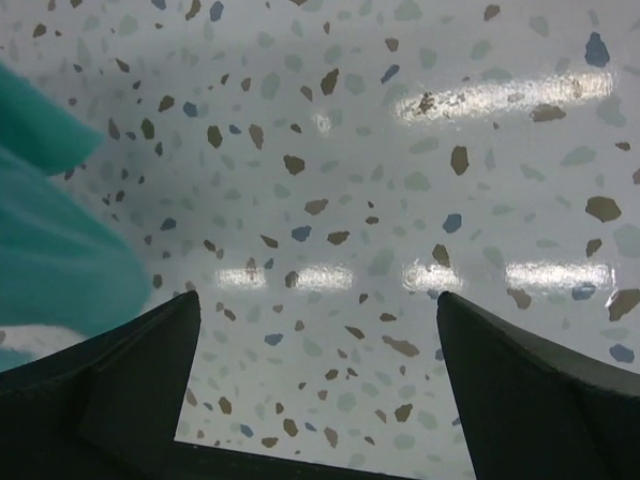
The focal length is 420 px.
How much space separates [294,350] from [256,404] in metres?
0.075

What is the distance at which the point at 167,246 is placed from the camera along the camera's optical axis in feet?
1.324

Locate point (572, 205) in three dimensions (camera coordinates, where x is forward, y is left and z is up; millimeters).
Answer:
(283, -171, 24)

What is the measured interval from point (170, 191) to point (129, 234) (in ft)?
0.229

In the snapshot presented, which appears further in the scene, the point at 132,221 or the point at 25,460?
the point at 132,221

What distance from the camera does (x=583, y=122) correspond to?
0.895ft

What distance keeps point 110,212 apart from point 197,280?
0.115 metres

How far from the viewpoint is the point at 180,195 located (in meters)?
0.388

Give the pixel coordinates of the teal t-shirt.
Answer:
[34,234]

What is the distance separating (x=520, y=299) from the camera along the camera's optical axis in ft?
0.999

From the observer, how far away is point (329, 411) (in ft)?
1.233

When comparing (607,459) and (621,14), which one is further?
(621,14)

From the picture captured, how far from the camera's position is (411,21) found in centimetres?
29.7

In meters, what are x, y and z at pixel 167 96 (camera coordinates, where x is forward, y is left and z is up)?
(0.374, 0.134, 0.126)

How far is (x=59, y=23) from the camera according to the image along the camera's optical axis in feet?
1.311

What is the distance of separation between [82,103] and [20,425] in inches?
16.76

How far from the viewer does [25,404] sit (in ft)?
0.199

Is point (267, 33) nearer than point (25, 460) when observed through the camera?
No
